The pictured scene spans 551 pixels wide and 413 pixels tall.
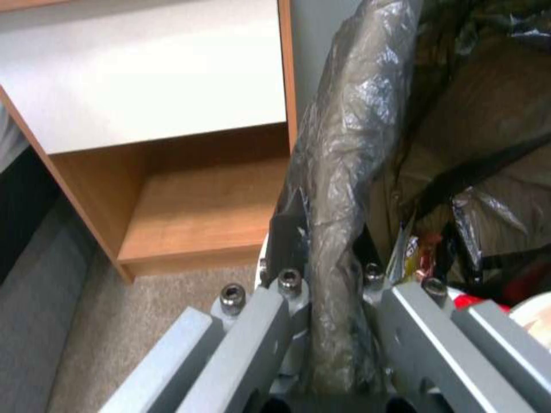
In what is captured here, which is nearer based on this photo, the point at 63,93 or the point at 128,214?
the point at 63,93

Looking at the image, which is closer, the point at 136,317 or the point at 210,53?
the point at 210,53

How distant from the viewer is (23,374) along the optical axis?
1.408ft

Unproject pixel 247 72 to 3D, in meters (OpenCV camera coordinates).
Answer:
(-0.031, -0.121, 0.335)

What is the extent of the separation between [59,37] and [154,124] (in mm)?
116

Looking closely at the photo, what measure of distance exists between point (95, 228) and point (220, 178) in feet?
0.833

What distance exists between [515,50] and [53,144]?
49.5cm

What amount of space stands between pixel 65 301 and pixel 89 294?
57mm

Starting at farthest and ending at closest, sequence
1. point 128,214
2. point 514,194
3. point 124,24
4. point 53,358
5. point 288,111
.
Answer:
point 128,214 → point 53,358 → point 288,111 → point 124,24 → point 514,194

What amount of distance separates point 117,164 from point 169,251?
16.8cm

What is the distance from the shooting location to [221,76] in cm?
33.6

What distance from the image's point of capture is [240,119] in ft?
1.212

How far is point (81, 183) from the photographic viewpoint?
46.3 centimetres

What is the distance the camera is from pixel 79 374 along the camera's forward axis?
0.499m

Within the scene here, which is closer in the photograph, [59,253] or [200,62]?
[200,62]

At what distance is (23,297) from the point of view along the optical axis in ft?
1.423

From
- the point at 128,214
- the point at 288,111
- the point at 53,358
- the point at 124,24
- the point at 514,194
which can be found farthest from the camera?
the point at 128,214

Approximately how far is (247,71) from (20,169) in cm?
36.5

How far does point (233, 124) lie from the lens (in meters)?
0.373

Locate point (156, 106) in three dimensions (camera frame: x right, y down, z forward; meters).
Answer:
(-0.148, -0.096, 0.355)

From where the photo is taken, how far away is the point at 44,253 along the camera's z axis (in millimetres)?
478

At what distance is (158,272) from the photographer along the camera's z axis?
58.9cm

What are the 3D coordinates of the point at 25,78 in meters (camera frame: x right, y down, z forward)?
(-0.292, -0.114, 0.329)
